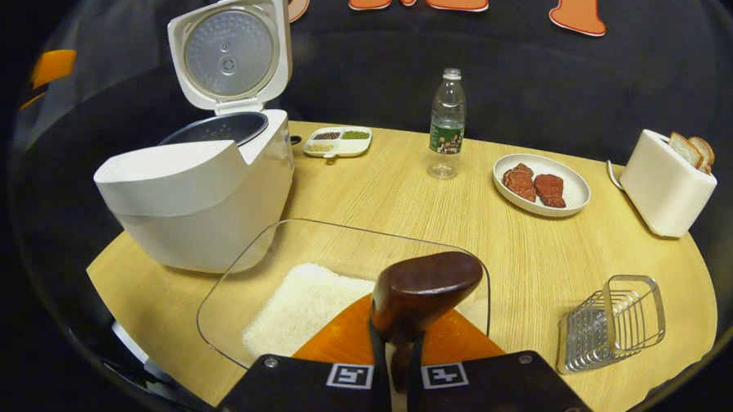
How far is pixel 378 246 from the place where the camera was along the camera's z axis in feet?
1.137

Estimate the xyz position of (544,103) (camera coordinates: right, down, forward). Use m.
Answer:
(0.442, -0.281, 0.492)

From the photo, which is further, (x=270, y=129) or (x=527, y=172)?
(x=527, y=172)

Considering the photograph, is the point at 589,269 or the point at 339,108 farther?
the point at 339,108

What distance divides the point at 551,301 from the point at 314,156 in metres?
0.558

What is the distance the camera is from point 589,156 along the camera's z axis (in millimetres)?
517

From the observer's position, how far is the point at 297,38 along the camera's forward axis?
0.609 meters

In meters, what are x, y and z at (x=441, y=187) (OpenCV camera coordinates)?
(0.134, -0.035, 0.454)

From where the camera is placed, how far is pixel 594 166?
1.528ft

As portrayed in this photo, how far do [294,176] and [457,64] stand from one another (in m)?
0.488

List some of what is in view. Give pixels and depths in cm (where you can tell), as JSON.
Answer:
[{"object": "tabletop", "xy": [442, 222], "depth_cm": 37.9}, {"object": "glass rice dish", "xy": [279, 263]}]

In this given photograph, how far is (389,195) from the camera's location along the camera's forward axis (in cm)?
44.9

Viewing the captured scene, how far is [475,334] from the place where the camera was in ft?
0.315

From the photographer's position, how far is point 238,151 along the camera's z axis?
0.227 m

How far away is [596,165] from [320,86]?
834mm

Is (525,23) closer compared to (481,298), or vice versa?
(481,298)

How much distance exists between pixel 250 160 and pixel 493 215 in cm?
35.6

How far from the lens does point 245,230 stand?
26.7 centimetres
